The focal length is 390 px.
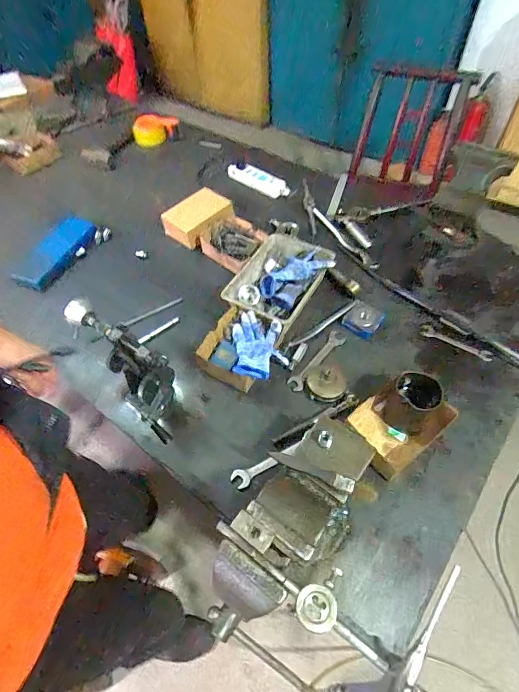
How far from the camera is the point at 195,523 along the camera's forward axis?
113.9 cm

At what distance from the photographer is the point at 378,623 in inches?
21.75

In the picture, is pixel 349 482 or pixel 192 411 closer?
pixel 349 482

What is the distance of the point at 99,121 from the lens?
5.052 feet

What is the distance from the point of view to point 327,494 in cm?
54.5

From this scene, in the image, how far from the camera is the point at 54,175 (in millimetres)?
1280

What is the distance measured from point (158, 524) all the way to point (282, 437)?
0.660m

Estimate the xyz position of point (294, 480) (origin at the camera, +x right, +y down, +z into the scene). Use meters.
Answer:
(0.052, 0.196, 0.559)

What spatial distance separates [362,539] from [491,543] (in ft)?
2.411

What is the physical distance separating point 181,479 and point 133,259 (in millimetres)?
635

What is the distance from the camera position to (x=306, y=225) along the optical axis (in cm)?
110.3

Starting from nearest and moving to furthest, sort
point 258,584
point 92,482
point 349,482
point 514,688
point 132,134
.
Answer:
point 258,584, point 349,482, point 92,482, point 514,688, point 132,134

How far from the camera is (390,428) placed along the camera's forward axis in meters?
0.701

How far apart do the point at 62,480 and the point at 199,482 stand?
0.229m

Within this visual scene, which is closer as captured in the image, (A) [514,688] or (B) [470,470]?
(B) [470,470]

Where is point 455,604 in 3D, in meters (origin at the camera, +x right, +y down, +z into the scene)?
(0.515, 0.681, 1.014)

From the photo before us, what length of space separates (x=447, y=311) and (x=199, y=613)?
3.245 feet

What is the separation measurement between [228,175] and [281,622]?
4.324ft

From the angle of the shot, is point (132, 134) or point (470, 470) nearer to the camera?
point (470, 470)

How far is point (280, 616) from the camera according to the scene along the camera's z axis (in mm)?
1016

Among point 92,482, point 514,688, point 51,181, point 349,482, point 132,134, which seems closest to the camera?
point 349,482

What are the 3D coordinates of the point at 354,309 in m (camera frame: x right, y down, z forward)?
(0.215, -0.081, 0.870)

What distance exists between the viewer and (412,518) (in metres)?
0.623
